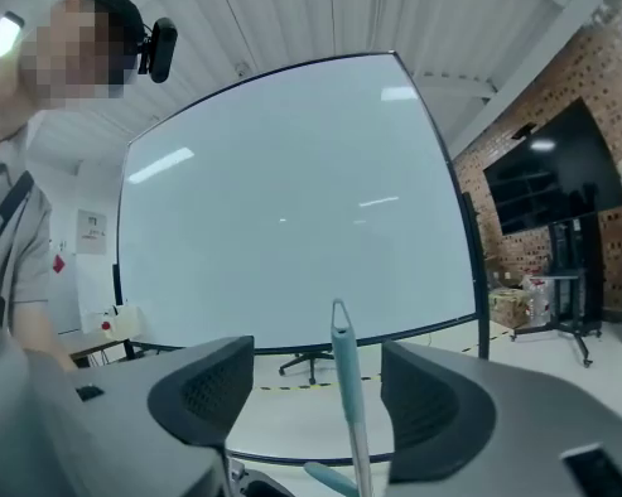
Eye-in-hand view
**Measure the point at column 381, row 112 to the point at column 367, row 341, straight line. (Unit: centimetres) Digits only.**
61.0

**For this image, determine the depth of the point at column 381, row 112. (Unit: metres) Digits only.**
0.441

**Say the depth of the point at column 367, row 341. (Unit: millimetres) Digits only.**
426

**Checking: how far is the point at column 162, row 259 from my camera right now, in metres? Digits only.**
0.516

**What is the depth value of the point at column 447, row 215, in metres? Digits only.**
0.405

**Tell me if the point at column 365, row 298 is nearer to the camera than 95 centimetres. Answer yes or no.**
Yes

